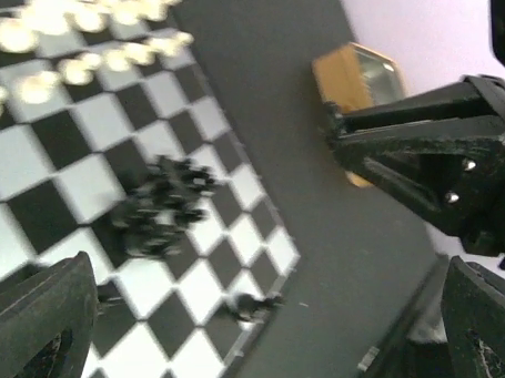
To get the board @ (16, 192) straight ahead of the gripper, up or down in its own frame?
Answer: down
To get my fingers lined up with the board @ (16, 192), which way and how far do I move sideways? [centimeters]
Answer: 12.8cm left
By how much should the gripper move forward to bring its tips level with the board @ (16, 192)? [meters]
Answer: ~0.108m
